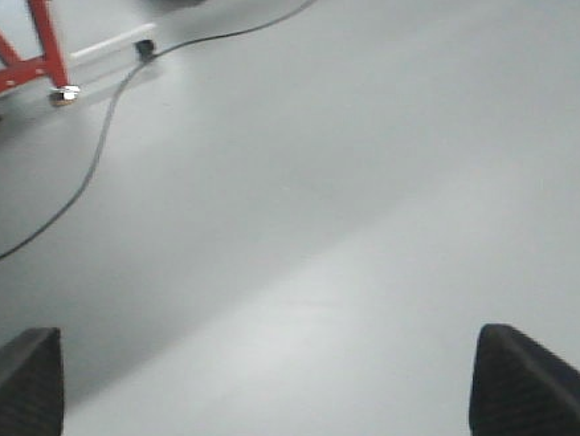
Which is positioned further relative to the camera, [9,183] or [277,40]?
[277,40]

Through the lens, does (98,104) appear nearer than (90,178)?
No

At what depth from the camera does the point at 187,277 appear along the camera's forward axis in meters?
1.426

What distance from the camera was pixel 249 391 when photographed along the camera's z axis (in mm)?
1262

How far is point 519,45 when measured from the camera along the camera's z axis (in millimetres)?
1977

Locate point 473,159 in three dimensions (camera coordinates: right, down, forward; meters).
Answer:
(0.461, -0.147, 1.668)

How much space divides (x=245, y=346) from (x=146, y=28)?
1072mm

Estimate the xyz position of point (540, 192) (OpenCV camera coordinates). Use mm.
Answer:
(601, -61, 1599)

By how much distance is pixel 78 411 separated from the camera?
4.041ft

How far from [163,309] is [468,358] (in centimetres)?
61.5

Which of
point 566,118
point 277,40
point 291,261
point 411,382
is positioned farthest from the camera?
point 277,40

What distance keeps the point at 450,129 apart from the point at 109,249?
0.925 m

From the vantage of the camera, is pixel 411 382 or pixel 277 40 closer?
pixel 411 382

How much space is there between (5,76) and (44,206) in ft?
1.352

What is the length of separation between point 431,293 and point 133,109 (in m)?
0.944

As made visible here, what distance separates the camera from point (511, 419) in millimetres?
148

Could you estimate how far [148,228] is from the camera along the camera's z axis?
1.514 meters

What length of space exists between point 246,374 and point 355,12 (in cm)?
129.2

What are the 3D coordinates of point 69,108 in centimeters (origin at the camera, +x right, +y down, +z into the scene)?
(-60.8, -30.4, 179.2)

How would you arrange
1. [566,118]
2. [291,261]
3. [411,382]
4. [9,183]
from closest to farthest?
1. [411,382]
2. [291,261]
3. [9,183]
4. [566,118]

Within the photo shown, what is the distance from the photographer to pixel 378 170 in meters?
1.640

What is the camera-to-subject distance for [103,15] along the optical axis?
2.083 metres

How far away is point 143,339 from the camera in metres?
1.328
